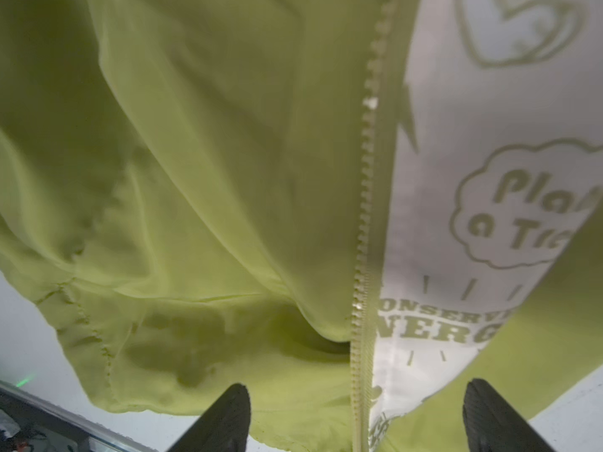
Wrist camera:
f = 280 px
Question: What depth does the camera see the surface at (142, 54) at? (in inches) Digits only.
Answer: 4.1

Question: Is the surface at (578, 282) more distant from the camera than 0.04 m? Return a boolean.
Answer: true

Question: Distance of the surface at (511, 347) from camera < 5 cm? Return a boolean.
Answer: false

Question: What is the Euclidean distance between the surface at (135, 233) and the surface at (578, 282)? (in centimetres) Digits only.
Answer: 19.1

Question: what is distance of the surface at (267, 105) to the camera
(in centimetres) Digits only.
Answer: 9.4

